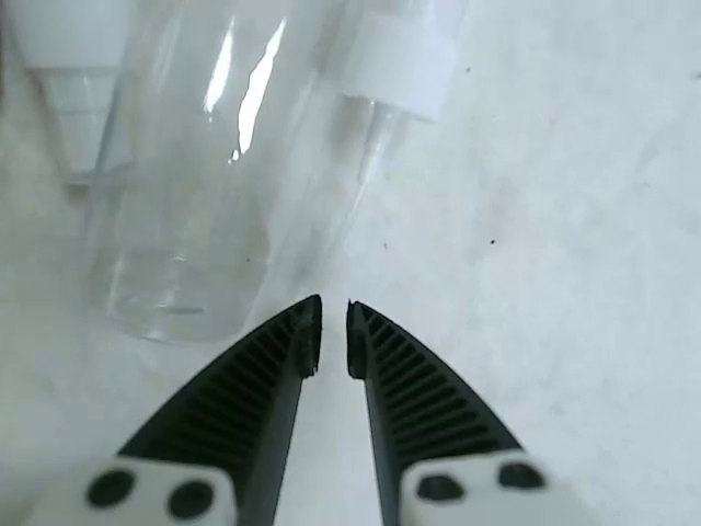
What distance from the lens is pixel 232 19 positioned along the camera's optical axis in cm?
13.3

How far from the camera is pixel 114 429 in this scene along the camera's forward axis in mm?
164

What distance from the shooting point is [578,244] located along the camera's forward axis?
14.9 centimetres

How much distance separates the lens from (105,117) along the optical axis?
0.13 metres

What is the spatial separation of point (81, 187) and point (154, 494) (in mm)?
106

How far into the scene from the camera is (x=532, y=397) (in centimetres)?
16.2

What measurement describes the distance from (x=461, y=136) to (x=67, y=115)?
10.5 cm

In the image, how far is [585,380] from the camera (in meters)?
0.16

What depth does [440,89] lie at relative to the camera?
0.13 m

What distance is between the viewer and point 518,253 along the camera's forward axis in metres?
0.15

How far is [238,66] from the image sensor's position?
13.7cm

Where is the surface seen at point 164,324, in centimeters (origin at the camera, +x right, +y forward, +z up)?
(-6.2, 15.5, -1.9)

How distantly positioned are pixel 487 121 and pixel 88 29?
104 millimetres

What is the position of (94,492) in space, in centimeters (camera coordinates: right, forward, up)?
(-3.8, 7.0, -3.3)

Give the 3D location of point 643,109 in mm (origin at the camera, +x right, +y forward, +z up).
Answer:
(79, 139, 43)

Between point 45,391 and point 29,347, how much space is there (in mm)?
16

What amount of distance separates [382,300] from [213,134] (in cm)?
7.0

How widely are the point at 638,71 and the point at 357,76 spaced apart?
7.9cm
